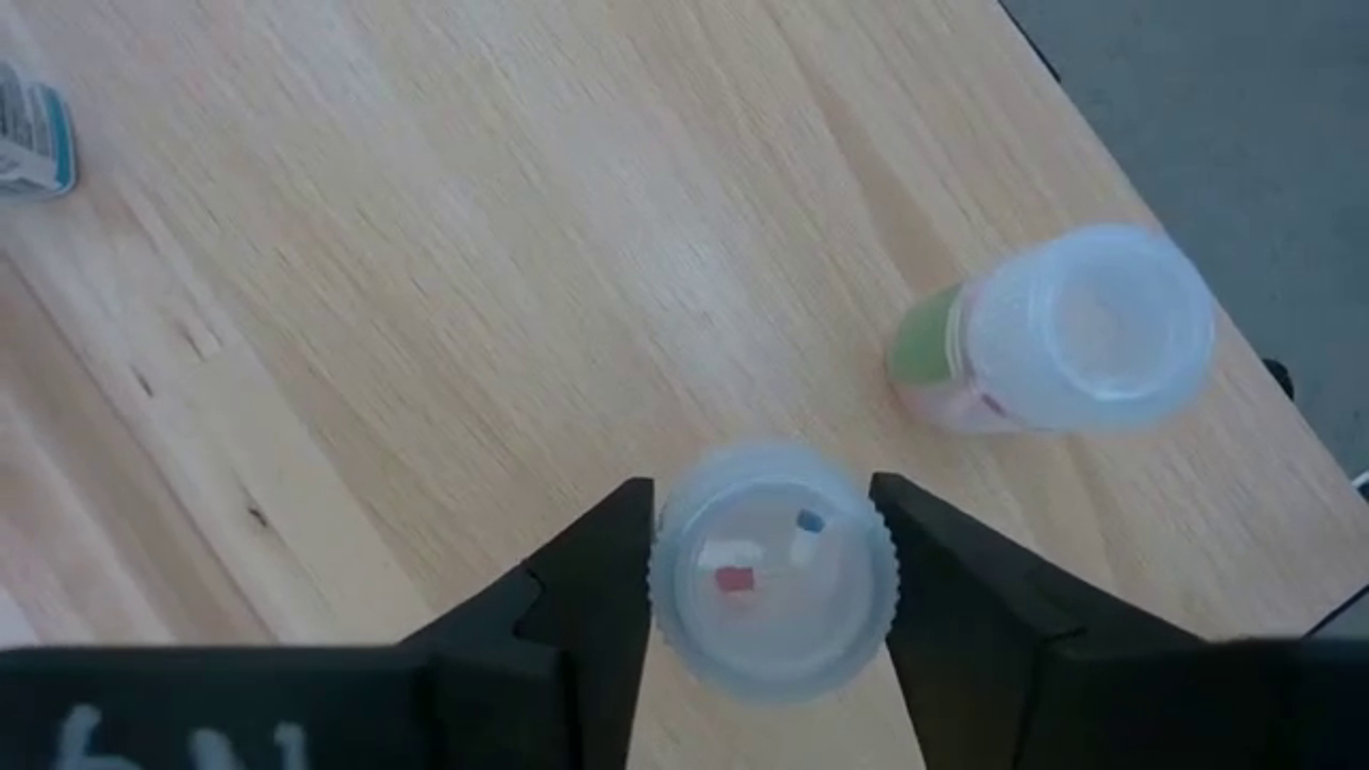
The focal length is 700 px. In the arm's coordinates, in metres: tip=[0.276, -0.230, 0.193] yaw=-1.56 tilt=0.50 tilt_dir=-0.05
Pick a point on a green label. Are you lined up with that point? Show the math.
Green label: at (925, 341)
Where the gripper would land: (758, 506)
Offset right in the picture ~ 0.037 m
Offset up in the picture ~ 0.032 m
Picture right, in the arm's axes = (cos(yaw), sin(yaw)) = (cos(-1.56), sin(-1.56)) = (0.011, -1.000)
Picture up, in the arm's axes = (-sin(yaw), cos(yaw)) = (1.000, 0.011)
Move = offset right * picture right + offset up * picture up = 0.037 * (0.011, -1.000) + 0.032 * (1.000, 0.011) = (0.032, -0.037) m
Goal = tip + move = (0.276, -0.230) + (0.032, -0.037) = (0.308, -0.267) m
Distance to move = sqrt(0.032**2 + (-0.037)**2) = 0.049 m
Lined up (within 0.02 m)? 0.049 >= 0.02, so no
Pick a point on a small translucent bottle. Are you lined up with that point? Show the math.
Small translucent bottle: at (771, 576)
Where the gripper would land: (758, 506)
Offset right in the picture ~ 0.000 m
Offset up in the picture ~ -0.009 m
Picture right, in the arm's axes = (cos(yaw), sin(yaw)) = (cos(-1.56), sin(-1.56)) = (0.011, -1.000)
Picture up, in the arm's axes = (-sin(yaw), cos(yaw)) = (1.000, 0.011)
Move = offset right * picture right + offset up * picture up = 0.000 * (0.011, -1.000) + (-0.009) * (1.000, 0.011) = (-0.009, 0.000) m
Goal = tip + move = (0.276, -0.230) + (-0.009, 0.000) = (0.267, -0.230) m
Distance to move = sqrt((-0.009)**2 + 0.000**2) = 0.009 m
Lined up (within 0.02 m)? 0.009 < 0.02, so yes
